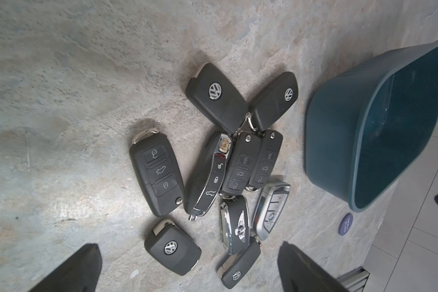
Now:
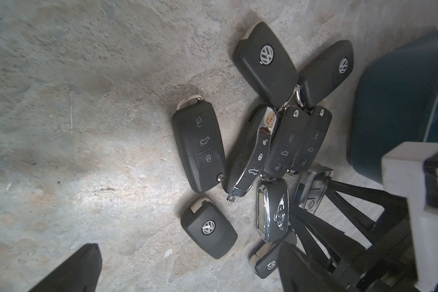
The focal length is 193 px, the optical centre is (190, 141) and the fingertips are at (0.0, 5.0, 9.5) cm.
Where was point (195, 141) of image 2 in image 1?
[151, 171]
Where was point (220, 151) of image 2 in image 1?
[177, 178]
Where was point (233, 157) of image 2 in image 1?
[192, 181]
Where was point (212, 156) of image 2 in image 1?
[169, 183]
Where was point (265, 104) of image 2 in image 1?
[220, 131]
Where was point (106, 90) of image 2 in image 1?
[62, 130]
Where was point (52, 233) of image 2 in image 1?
[12, 267]
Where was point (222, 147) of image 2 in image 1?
[179, 174]
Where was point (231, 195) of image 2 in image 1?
[192, 215]
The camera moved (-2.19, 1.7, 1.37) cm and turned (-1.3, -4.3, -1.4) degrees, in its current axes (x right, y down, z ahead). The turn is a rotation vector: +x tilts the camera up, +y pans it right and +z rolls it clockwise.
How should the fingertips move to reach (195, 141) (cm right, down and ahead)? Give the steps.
In image 1: (151, 171)
Lens distortion: small
Corrected for the turn = (151, 171) rotated by (1.3, 4.3, 1.4) degrees = (165, 165)
Shift in x = 165 - 195 = -30 px
Pixels from centre = 165 - 190 = -25 px
Depth = (focal length * move right - pixels from centre * move ahead) / shift = (193 * (-2.19) - (-25) * 1.37) / (-30) = (-422.67 - (-34.25)) / (-30) = -388.42 / (-30) = 12.9 cm
Right of the camera = (x - centre x) * depth / focal length = (195 - 190) * 12.9 / 193 = 0.3 cm
Down from the camera = (y - centre y) * depth / focal length = (141 - 141) * 12.9 / 193 = 0.0 cm
Offset = (right, down, depth) - fingertips = (0.3, 0.0, 12.9) - (0.0, 5.0, 9.5) = (0.3, -5.0, 3.4) cm
Between the fingers? no
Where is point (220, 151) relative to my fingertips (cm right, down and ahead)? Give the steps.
In image 1: (177, 178)
Lens distortion: small
Corrected for the turn = (177, 178) rotated by (1.3, 4.3, 1.4) degrees = (191, 173)
Shift in x = 191 - 220 = -29 px
Pixels from centre = 191 - 190 = 1 px
Depth = (focal length * move right - pixels from centre * move ahead) / shift = (193 * (-2.19) - 1 * 1.37) / (-29) = (-422.67 - 1.37) / (-29) = -424.04 / (-29) = 14.6 cm
Right of the camera = (x - centre x) * depth / focal length = (220 - 190) * 14.6 / 193 = 2.3 cm
Down from the camera = (y - centre y) * depth / focal length = (151 - 141) * 14.6 / 193 = 0.8 cm
Offset = (right, down, depth) - fingertips = (2.3, 0.8, 14.6) - (0.0, 5.0, 9.5) = (2.3, -4.2, 5.1) cm
Between the fingers? no
